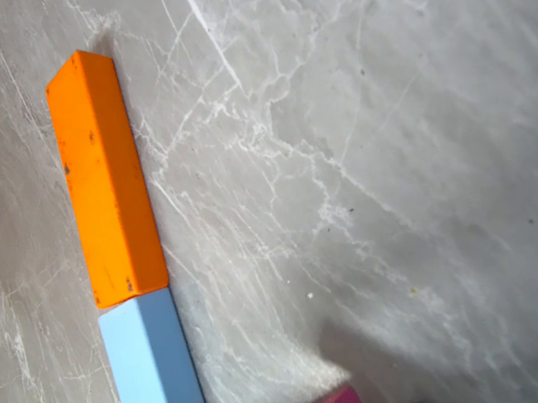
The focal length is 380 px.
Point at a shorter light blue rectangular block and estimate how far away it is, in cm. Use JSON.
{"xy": [156, 381], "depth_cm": 13.2}
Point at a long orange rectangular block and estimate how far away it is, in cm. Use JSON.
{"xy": [118, 231], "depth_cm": 13.8}
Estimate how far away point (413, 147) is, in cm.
9.3
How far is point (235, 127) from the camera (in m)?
0.123
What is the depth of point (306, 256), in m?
0.112
